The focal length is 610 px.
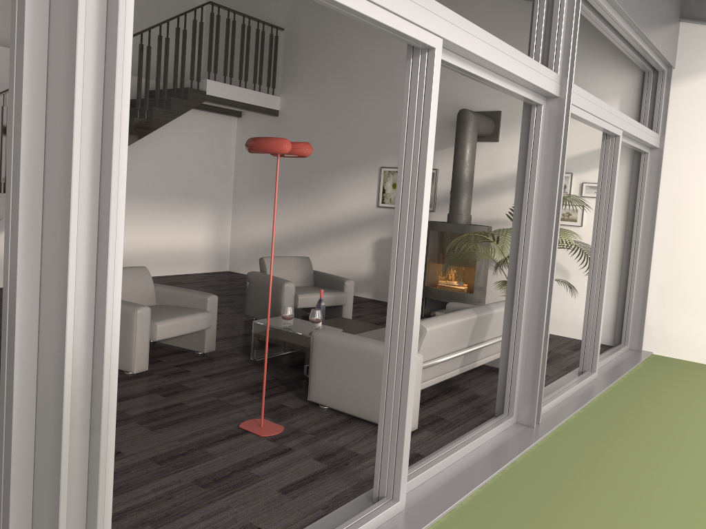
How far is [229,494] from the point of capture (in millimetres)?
2966

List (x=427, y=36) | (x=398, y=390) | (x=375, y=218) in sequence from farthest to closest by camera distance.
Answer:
(x=375, y=218), (x=398, y=390), (x=427, y=36)

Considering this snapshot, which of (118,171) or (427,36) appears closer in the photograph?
(118,171)

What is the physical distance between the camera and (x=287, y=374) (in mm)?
4975

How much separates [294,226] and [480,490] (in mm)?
6990

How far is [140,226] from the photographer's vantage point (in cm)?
929

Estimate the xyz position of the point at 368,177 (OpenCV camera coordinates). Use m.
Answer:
(0.23, -0.93, 8.93)

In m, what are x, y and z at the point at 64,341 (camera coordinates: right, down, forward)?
(-0.68, 0.24, 1.43)

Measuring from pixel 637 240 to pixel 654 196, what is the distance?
1.64 ft

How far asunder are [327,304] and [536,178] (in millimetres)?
3197

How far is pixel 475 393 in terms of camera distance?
4.82 m

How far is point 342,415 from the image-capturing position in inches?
163

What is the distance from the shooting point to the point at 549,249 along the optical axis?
4023 millimetres

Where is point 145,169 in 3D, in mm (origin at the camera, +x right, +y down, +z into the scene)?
(-3142, -1079, 9266)

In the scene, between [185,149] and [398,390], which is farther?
[185,149]

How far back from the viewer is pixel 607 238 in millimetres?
5343

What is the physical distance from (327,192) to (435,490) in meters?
6.64

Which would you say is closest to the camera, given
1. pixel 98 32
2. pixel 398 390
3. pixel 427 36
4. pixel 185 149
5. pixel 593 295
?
pixel 98 32

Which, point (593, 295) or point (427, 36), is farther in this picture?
point (593, 295)

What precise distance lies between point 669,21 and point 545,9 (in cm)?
289

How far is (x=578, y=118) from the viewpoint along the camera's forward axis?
4.43 metres

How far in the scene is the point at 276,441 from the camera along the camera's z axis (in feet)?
11.9

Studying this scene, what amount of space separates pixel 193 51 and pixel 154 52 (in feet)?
7.03
